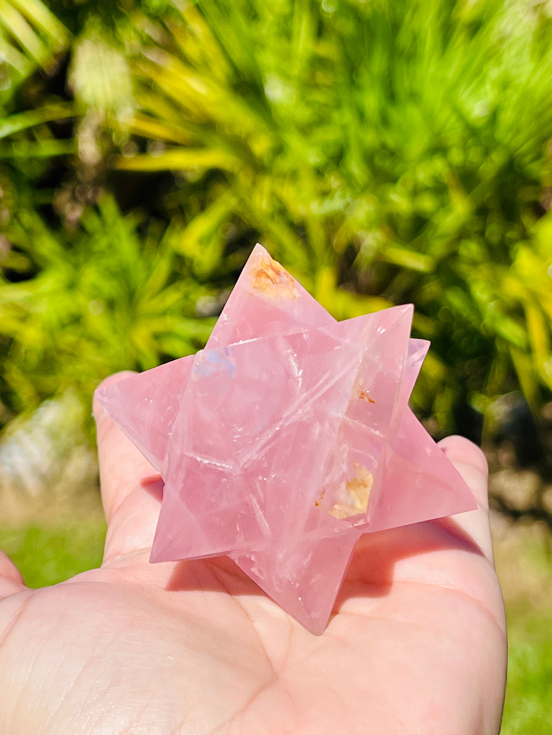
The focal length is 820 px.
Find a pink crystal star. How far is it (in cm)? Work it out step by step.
Location: (286, 439)
Endpoints: (210, 339), (363, 533)
Apparent span = sqrt((363 - 210)^2 + (533 - 339)^2) = 247 px
Actual span ≈ 4.8 cm
Distance from the camera = focal length * actual span / apparent span = 820 * 4.8 / 247 = 15.9 cm
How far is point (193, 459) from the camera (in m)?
0.159
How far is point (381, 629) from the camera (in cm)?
15.4
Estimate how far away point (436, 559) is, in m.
0.165
